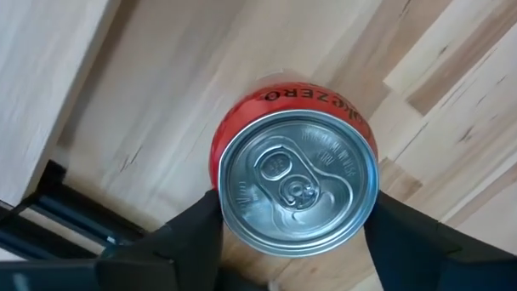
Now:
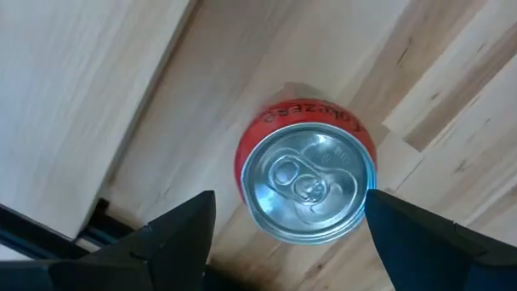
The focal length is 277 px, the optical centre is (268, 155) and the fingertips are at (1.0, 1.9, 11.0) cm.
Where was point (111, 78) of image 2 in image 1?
out of view
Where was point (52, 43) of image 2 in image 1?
out of view
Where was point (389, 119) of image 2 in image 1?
[392, 75]
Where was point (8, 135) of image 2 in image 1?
out of view
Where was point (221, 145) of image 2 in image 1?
[197, 104]
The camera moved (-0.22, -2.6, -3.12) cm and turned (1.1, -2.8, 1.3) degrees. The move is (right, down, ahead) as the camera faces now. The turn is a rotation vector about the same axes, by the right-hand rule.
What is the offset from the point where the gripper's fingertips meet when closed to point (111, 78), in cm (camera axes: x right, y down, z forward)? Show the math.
In image 1: out of view, so can't triangulate
Estimated depth ≈ 17.8 cm
Right of the camera = (x − centre x) × depth / focal length = (111 − 268) × 17.8 / 277 = -10.1 cm
Down from the camera = (y − centre y) × depth / focal length = (78 − 155) × 17.8 / 277 = -4.9 cm
Offset = (right, down, depth) − fingertips = (-10.1, -4.9, 17.8) − (1.0, 1.9, 11.0) = (-11.1, -6.8, 6.8) cm
Between the fingers? no
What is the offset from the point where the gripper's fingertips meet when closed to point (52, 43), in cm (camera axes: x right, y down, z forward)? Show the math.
In image 1: out of view, so can't triangulate
Estimated depth ≈ 17.1 cm
Right of the camera ≈ -13.5 cm
Down from the camera ≈ -7.0 cm
Offset = (right, down, depth) − fingertips = (-13.5, -7.0, 17.1) − (1.0, 1.9, 11.0) = (-14.5, -8.9, 6.1) cm
Between the fingers? no
